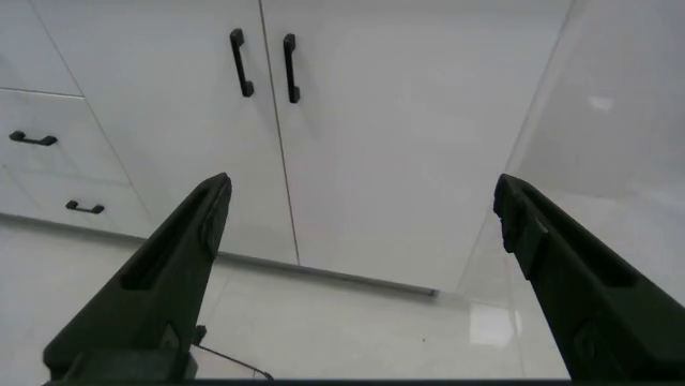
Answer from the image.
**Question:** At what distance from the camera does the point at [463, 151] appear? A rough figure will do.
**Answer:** 0.56 meters

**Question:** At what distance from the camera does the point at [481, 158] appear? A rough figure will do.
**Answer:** 0.56 meters

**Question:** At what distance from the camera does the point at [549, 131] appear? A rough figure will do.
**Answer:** 1.11 meters

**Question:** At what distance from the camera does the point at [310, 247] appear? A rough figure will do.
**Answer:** 0.83 meters

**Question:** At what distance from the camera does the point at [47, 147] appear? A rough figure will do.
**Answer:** 0.79 meters

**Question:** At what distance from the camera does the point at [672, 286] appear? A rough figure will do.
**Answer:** 0.94 meters

